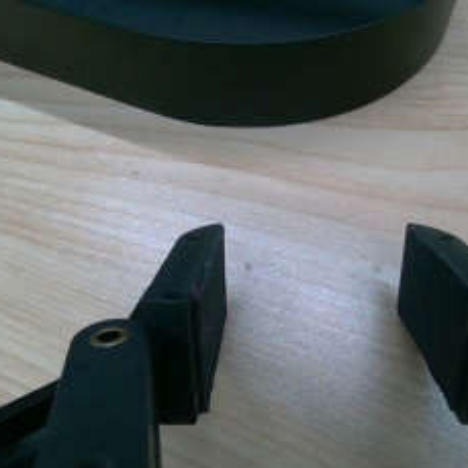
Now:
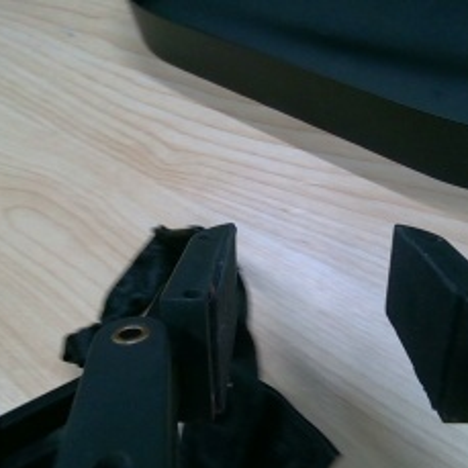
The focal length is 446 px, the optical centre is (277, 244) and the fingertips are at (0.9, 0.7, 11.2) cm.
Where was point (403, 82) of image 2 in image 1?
[138, 10]
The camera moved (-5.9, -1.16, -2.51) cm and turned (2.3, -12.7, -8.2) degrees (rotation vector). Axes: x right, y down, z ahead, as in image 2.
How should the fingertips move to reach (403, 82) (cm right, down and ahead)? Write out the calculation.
Same point in image 1: (138, 10)
Lens distortion: small
Without the rotation = (138, 10) rotated by (-2.3, 12.7, 8.2) degrees = (274, 30)
Disparity in x = 274 - 403 = -129 px
Pixels from centre = 274 - 277 = -3 px
Depth = (focal length × move right - pixels from centre × move ahead) / disparity = (446 × (-5.9) - (-3) × (-2.51)) / (-129) = (-2631.4 - 7.53) / (-129) = -2638.93 / (-129) = 20.5 cm
Right of the camera = (x - centre x) × depth / focal length = (403 - 277) × 20.5 / 446 = 5.8 cm
Down from the camera = (y - centre y) × depth / focal length = (82 - 244) × 20.5 / 446 = -7.4 cm
From the fingertips = (right, down, depth) - fingertips = (5.8, -7.4, 20.5) - (0.9, 0.7, 11.2) = (4.9, -8.1, 9.3) cm
Between the fingers? no
